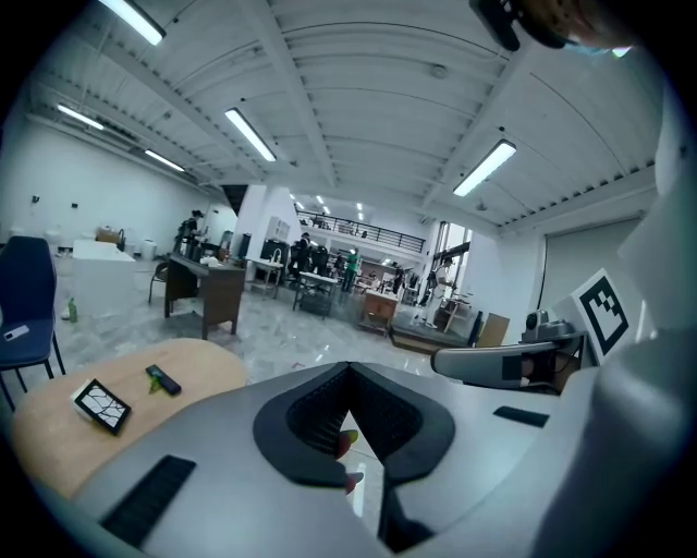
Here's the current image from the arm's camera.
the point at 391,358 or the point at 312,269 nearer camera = point at 391,358
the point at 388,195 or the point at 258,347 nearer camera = point at 258,347
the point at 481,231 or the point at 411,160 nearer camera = point at 411,160
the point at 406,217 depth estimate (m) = 4.20
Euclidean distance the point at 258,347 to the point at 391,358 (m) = 1.70
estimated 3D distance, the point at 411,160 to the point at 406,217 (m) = 2.23
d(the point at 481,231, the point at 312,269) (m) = 3.91
